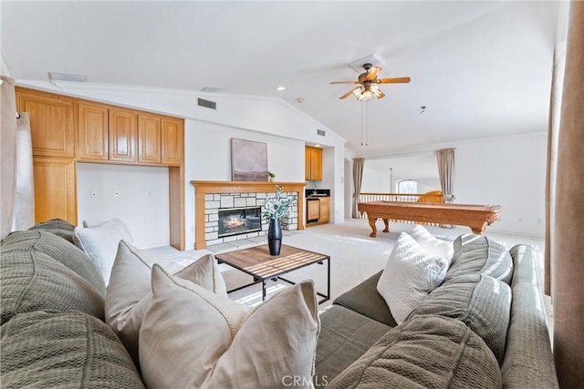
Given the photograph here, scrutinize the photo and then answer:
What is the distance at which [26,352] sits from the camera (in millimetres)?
474

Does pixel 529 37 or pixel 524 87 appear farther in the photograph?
pixel 524 87

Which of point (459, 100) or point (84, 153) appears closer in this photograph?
point (84, 153)

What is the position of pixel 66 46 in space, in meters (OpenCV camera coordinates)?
(-2.21, -1.46, 2.44)

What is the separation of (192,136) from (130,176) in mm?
1257

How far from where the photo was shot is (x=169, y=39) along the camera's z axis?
8.63 feet

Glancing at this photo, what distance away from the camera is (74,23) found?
2139mm

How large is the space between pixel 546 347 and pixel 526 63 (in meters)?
4.38

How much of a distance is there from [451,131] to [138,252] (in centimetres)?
686

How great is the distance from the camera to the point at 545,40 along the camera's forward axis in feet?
9.78

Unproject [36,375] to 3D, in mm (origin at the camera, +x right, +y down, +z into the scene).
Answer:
(-444, 316, 432)

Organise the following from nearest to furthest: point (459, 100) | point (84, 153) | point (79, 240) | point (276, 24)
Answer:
point (79, 240), point (276, 24), point (84, 153), point (459, 100)

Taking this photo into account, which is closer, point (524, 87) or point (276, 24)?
point (276, 24)

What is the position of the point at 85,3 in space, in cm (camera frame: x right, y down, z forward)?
(-162, -150, 195)

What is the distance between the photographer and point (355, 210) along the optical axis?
8.62 meters

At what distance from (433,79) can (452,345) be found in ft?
15.1

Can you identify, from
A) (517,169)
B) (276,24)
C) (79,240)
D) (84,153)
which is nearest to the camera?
(79,240)

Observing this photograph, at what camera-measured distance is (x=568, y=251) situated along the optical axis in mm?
634

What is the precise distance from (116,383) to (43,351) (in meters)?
0.16

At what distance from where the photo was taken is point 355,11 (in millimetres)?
2584

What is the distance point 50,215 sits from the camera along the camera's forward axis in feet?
10.6

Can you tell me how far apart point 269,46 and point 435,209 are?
3881 mm

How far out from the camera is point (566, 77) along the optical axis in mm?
673
